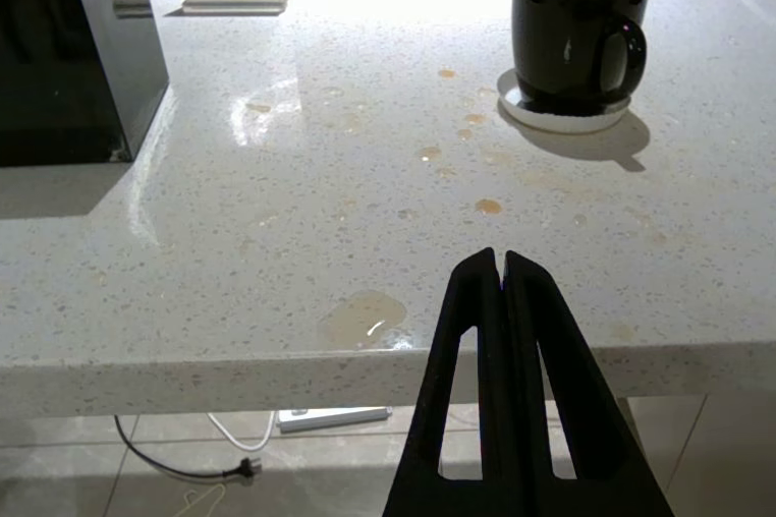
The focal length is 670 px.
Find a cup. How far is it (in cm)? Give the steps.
Position in the image: (577, 32)
Edge pixels: (513, 31), (644, 37)
Size in the image = sqrt((644 - 513)^2 + (37 - 31)^2) = 131 px
True size: about 9.0 cm
Depth = focal length * true size / size in the image = 670 * 9.0 / 131 = 46.0 cm
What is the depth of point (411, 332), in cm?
32.8
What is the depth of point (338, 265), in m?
0.366
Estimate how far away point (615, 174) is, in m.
0.443
